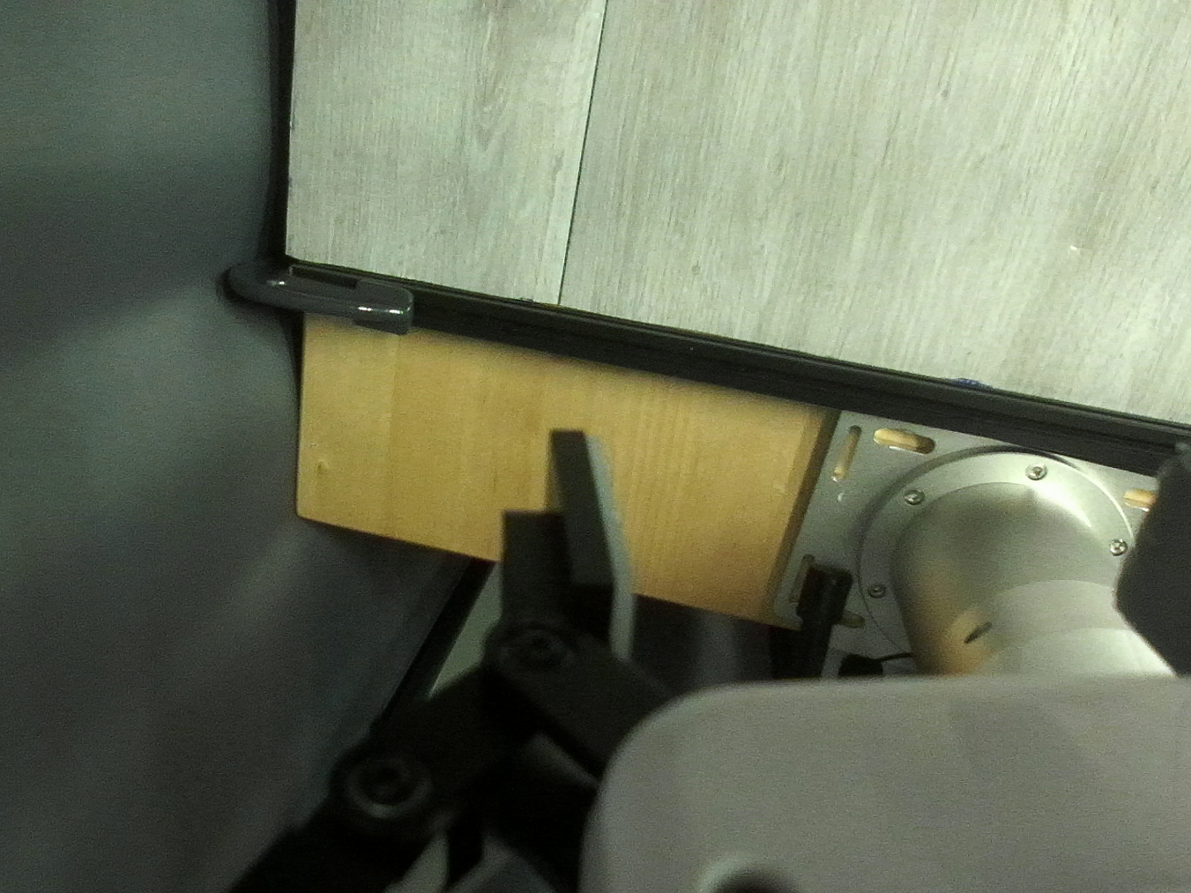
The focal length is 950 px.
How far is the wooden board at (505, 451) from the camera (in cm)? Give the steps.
Real size ~ 28.9 cm
Edge pixels: (302, 406), (798, 516)
Apparent size = sqrt((798 - 302)**2 + (516 - 406)**2) = 508 px
Depth = focal length * real size / apparent size = 950 * 28.9 / 508 = 54.0 cm
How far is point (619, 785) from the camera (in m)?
0.076
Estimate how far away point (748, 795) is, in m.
0.073
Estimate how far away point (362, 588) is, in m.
0.688
